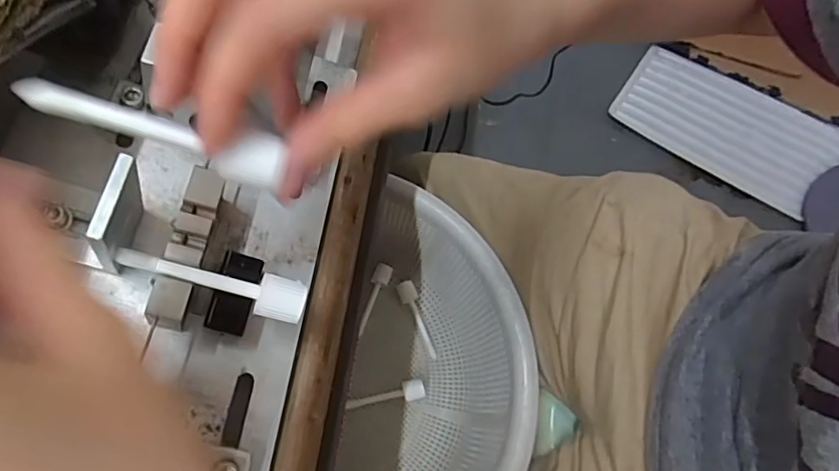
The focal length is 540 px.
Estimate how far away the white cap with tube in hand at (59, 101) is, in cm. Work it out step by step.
Endpoints: (16, 96), (286, 160)
True size ≈ 8.7 cm
Size in the image = √((286 - 16)² + (160 - 96)²) = 277 px
Depth = focal length × true size / size in the image = 540 × 8.7 / 277 = 17.0 cm
